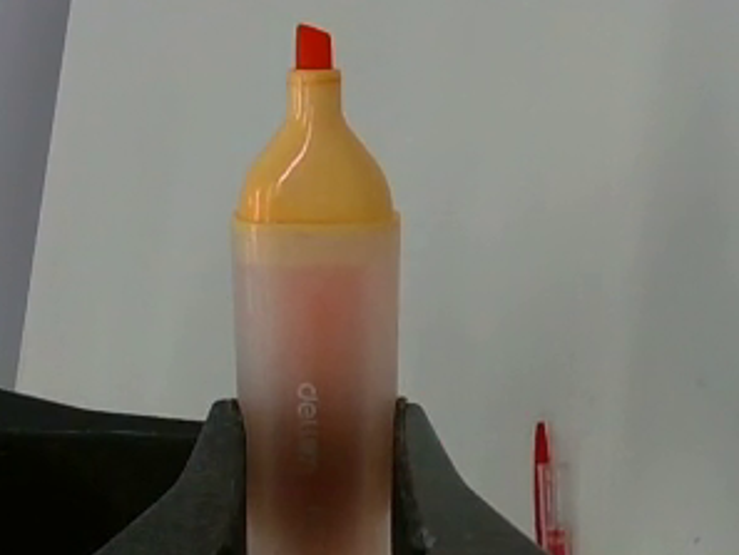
- In this image, is the surface at <503, 31> over 700 millimetres away from the camera? True or false?
- false
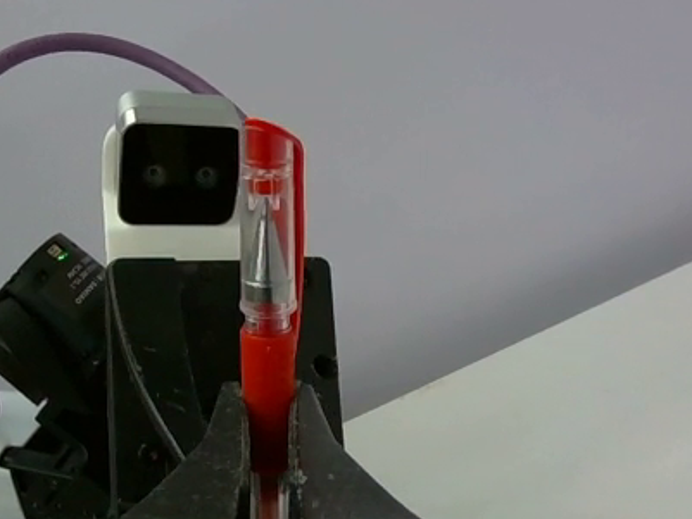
- In this image, is the surface at <164, 375> over 300 millimetres away from the camera? True or false?
- false
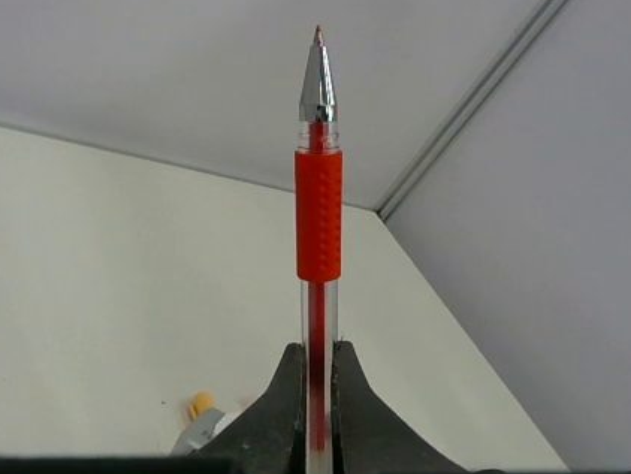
- In this image, is the surface at <238, 254> over 400 millimetres away from the camera? True or false?
- true
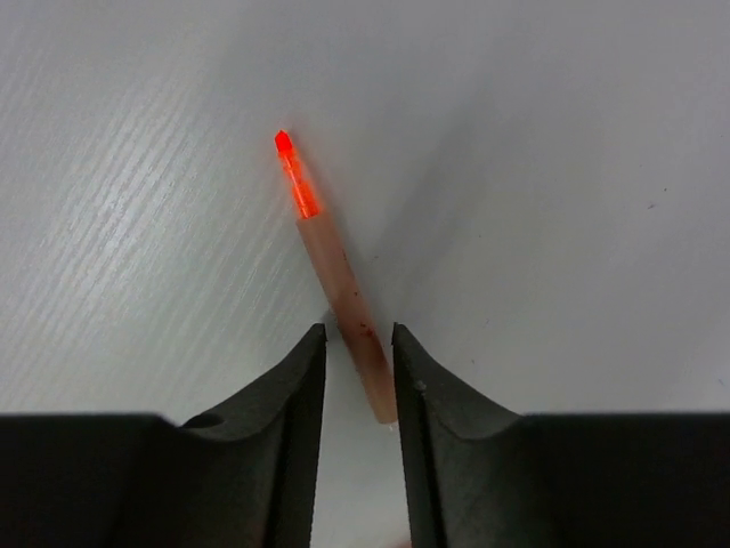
- In this image, is the surface at <361, 99> over 80 millimetres away from the camera? True or false?
- true
